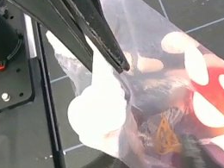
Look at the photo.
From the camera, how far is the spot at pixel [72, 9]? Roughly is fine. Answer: 135 mm
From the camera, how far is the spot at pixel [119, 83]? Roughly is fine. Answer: 117 mm
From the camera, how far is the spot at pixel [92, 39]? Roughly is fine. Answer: 141 mm
